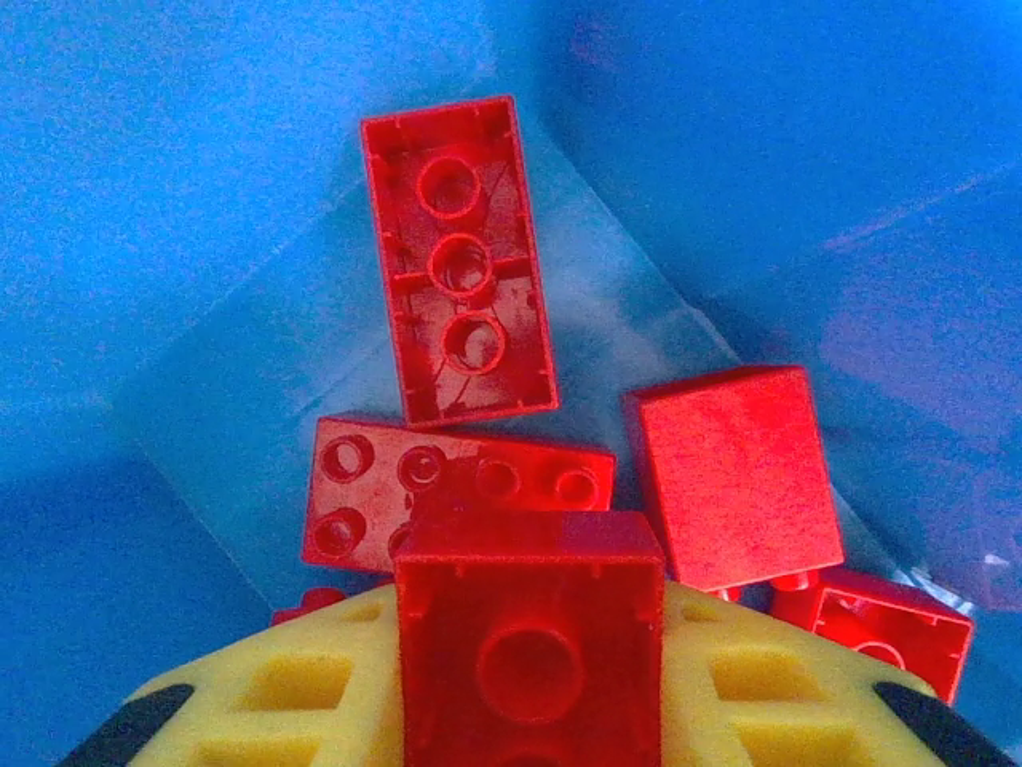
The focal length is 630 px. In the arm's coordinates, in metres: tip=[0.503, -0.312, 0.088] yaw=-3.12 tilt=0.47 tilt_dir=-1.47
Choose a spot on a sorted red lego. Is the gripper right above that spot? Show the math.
Sorted red lego: at (470, 331)
Going straight down, the gripper lands at: (527, 620)
Offset right in the picture ≈ -0.013 m
Offset up in the picture ≈ 0.046 m
Picture right, in the arm's axes = (cos(yaw), sin(yaw)) = (cos(-3.12), sin(-3.12)) = (-1.000, -0.022)
Picture up, in the arm's axes = (-sin(yaw), cos(yaw)) = (0.022, -1.000)
Move = offset right · picture right + offset up · picture up = -0.013 · (-1.000, -0.022) + 0.046 · (0.022, -1.000) = (0.014, -0.046) m
Goal = tip + move = (0.503, -0.312) + (0.014, -0.046) = (0.517, -0.358) m
Distance to move = √(0.014² + (-0.046)²) = 0.048 m
Lined up (within 0.02 m)? 0.048 ≥ 0.02, so no
